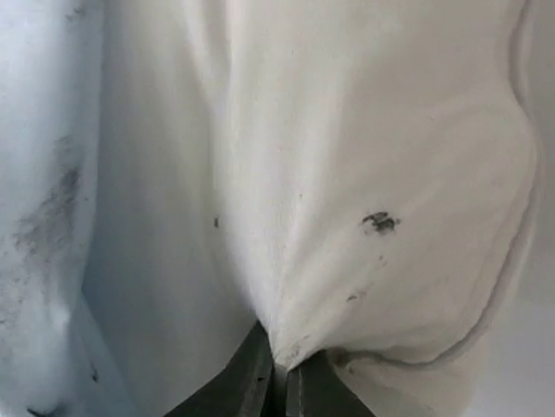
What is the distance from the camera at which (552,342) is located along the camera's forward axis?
32.0 cm

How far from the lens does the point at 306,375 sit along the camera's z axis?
10.5 cm

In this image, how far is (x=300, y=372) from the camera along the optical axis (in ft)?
0.351

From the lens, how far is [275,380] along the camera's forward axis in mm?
105

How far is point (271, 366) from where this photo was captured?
11.2cm

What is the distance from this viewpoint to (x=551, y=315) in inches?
12.62

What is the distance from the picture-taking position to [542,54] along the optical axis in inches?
12.85

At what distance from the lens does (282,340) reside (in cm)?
12.3

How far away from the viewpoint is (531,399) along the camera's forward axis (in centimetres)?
32.6
